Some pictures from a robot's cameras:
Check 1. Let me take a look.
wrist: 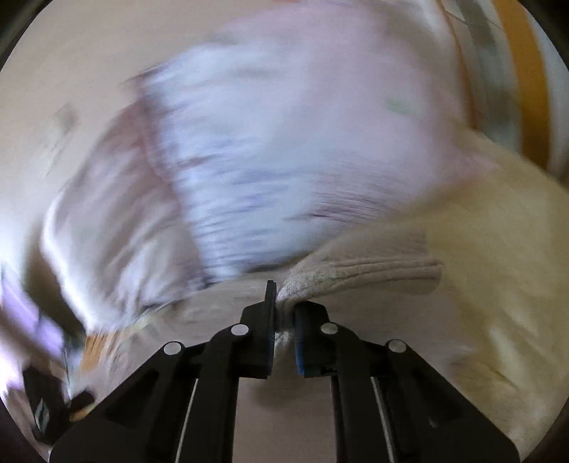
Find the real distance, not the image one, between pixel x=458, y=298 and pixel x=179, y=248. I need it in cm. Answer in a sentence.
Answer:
The direct distance between pixel x=458, y=298 and pixel x=179, y=248 works out to 37.6 centimeters.
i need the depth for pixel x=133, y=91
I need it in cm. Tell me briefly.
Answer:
Measured from the camera, pixel x=133, y=91 is 28.0 centimeters away.
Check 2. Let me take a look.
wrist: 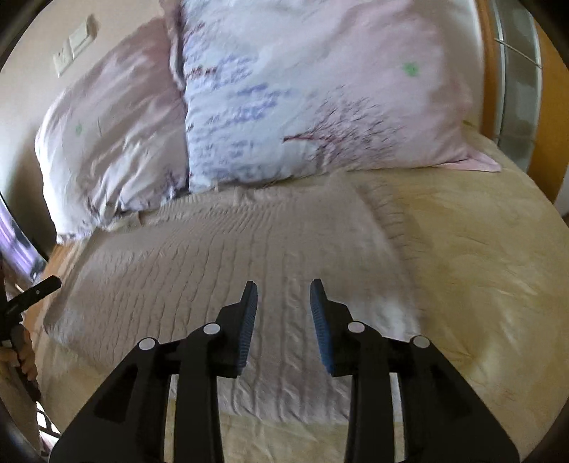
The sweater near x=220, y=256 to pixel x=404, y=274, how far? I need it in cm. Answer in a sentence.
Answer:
The segment joining the sweater near x=220, y=256 and pixel x=404, y=274 has a length of 15.5 centimeters.
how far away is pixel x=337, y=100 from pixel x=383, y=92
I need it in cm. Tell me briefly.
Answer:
The distance from pixel x=383, y=92 to pixel x=337, y=100 is 5.4 centimeters.
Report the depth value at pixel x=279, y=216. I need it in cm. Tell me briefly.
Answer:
The z-distance from the camera to pixel x=279, y=216 is 22.3 centimeters.
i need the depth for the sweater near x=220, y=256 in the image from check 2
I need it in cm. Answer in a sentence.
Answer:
The sweater near x=220, y=256 in the image from check 2 sits 19.2 centimeters from the camera.
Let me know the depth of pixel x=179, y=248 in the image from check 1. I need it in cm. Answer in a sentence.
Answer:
The z-distance from the camera to pixel x=179, y=248 in the image from check 1 is 32.5 centimeters.
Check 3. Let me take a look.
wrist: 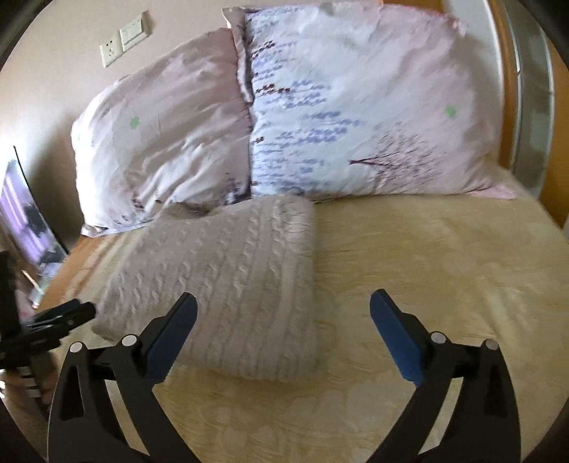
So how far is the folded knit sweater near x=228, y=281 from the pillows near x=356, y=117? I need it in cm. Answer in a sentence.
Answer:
The actual distance between the folded knit sweater near x=228, y=281 and the pillows near x=356, y=117 is close to 24.8 centimeters.
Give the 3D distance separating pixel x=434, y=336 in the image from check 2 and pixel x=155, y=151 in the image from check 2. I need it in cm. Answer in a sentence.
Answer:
Pixel x=155, y=151 in the image from check 2 lies at a distance from pixel x=434, y=336 in the image from check 2 of about 39.8 centimeters.
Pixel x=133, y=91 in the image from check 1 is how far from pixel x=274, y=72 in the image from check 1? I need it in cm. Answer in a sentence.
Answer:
The distance separating pixel x=274, y=72 in the image from check 1 and pixel x=133, y=91 in the image from check 1 is roughly 29.0 centimeters.
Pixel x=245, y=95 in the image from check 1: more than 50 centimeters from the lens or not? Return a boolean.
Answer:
False
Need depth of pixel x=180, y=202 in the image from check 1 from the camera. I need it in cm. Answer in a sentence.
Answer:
Pixel x=180, y=202 in the image from check 1 appears at a camera distance of 32.5 centimeters.
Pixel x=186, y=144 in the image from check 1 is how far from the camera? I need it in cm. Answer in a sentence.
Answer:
Pixel x=186, y=144 in the image from check 1 has a depth from the camera of 28.5 centimeters.
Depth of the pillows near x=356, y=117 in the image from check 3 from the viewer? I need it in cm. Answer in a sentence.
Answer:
The pillows near x=356, y=117 in the image from check 3 is at a depth of 24.7 centimeters.
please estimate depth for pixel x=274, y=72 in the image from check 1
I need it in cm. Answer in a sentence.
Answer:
Along the camera's viewing axis, pixel x=274, y=72 in the image from check 1 is 22.5 centimeters out.
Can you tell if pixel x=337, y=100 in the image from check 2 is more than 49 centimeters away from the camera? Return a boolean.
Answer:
False
